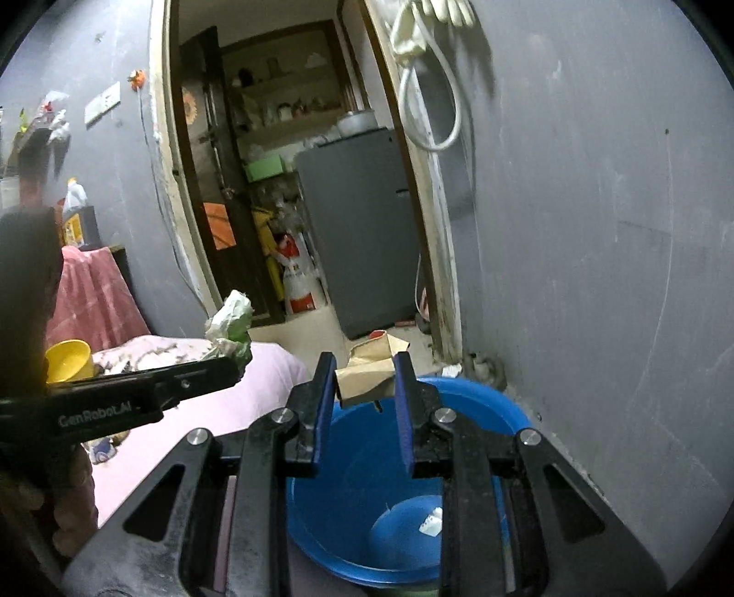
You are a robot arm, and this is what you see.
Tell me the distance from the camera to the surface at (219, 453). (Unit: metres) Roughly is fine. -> approximately 0.07 m
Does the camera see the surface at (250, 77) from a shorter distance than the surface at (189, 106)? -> no
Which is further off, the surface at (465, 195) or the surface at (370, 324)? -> the surface at (370, 324)
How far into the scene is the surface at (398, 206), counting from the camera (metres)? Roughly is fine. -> approximately 1.11 m
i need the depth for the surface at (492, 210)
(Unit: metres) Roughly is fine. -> approximately 0.67 m
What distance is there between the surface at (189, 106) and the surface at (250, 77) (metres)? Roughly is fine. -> approximately 0.64 m
